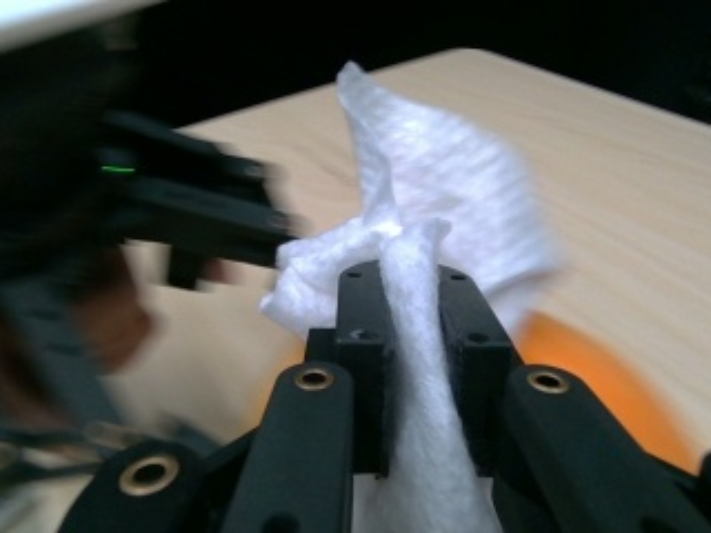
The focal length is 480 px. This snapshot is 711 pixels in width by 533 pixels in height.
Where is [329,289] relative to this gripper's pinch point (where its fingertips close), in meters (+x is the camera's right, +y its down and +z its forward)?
(-0.015, -0.003, 0.012)

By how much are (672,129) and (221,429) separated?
1.577ft

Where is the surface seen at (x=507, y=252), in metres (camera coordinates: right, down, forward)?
(0.039, -0.004, 0.123)

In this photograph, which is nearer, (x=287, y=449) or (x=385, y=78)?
(x=287, y=449)

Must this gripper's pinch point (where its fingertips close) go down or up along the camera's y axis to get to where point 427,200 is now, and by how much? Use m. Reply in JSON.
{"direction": "up", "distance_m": 0.027}

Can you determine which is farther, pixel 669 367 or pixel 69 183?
pixel 669 367

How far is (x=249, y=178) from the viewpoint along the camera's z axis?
0.164 meters

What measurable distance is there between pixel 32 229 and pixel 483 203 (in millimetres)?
118

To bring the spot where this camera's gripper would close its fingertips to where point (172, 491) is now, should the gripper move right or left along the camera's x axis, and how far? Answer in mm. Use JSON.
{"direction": "left", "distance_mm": 28}

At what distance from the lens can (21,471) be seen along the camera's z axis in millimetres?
99

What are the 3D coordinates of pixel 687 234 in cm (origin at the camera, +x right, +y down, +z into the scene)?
(23.5, -2.3, 34.0)

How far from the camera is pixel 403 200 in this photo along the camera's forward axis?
138 millimetres

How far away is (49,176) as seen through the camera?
12.9 centimetres

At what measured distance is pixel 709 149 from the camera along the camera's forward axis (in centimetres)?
42.9

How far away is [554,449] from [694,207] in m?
0.392

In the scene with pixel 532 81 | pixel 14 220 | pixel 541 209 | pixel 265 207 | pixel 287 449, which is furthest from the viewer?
pixel 532 81

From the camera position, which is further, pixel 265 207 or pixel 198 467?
pixel 265 207

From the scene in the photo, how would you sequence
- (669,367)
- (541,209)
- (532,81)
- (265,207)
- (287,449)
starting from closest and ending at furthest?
(287,449), (265,207), (669,367), (541,209), (532,81)

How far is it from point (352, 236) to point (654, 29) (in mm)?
1588

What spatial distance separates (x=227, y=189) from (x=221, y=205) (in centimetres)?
1.6

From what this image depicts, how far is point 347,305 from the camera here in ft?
0.284

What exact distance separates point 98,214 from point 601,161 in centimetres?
41.0

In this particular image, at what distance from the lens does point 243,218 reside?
15.0 cm

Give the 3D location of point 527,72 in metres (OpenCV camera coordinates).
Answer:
(0.209, -0.236, 0.584)

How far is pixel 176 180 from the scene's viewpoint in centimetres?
16.2

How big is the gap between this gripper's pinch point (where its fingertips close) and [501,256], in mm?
32

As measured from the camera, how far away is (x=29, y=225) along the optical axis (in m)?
0.121
